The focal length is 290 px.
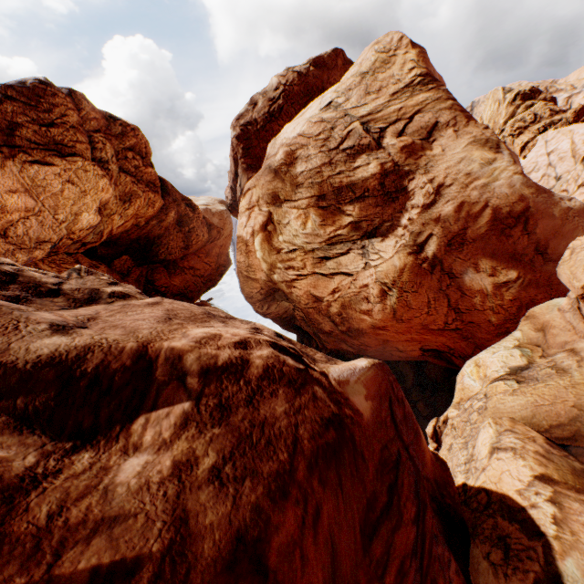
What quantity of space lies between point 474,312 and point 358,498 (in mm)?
18877

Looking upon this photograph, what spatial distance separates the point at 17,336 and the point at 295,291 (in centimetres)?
2037

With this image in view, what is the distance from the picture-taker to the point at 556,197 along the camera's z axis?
59.8 ft

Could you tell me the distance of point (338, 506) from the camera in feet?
14.2

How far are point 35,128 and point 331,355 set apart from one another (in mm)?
41386

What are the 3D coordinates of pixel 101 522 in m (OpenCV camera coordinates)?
(-2.01, 2.43, 3.08)

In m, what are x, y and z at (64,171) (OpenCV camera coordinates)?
(-17.69, -9.39, 22.69)

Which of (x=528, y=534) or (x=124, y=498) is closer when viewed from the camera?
(x=124, y=498)

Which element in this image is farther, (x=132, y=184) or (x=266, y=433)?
(x=132, y=184)

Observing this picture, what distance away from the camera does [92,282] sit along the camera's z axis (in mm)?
10148

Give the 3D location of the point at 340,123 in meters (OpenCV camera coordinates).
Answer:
(4.00, -13.78, 23.91)

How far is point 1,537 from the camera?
2.77 meters

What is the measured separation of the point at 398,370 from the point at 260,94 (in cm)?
4549

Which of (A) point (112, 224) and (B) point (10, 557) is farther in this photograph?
(A) point (112, 224)

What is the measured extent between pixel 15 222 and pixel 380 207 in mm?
27302

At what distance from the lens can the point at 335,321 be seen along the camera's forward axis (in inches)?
911

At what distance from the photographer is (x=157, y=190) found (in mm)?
31828

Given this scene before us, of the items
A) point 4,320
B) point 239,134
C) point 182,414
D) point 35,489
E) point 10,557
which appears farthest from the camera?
point 239,134

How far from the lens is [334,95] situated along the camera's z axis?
27.6 metres

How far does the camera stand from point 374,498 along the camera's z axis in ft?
16.2

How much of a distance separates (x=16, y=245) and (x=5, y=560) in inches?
1075

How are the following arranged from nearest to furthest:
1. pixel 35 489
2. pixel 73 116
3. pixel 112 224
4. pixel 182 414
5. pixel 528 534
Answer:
pixel 35 489
pixel 182 414
pixel 528 534
pixel 73 116
pixel 112 224

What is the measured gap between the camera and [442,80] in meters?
26.1
